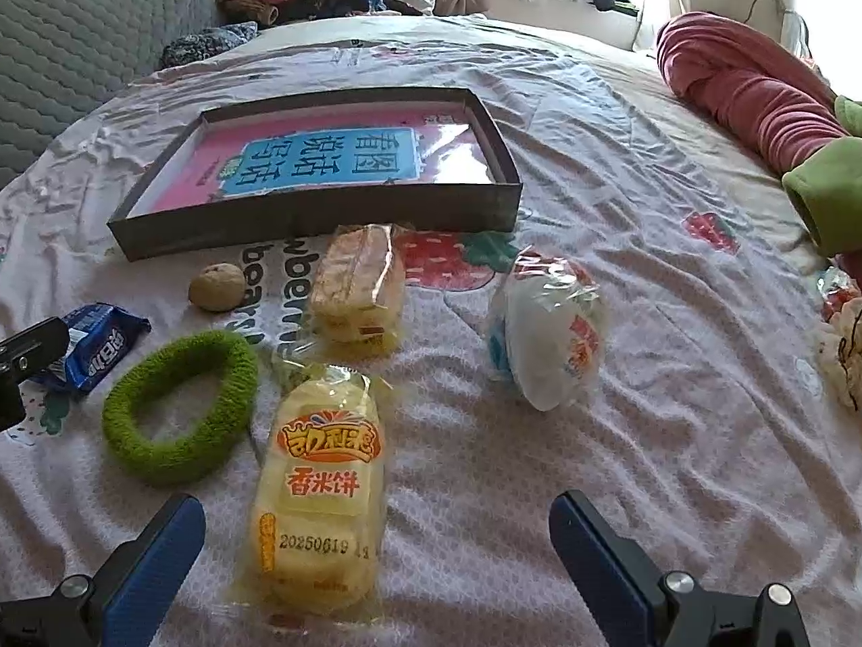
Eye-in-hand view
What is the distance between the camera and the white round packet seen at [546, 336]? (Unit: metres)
0.138 m
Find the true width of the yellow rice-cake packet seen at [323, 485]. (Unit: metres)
0.041 m
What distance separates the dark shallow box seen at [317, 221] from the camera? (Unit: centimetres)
25.8 cm
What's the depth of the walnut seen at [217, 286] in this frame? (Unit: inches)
8.7 in
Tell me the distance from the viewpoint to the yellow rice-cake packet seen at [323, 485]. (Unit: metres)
0.125 m
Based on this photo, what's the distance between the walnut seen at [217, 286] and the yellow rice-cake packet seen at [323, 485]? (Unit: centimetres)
14.8 cm
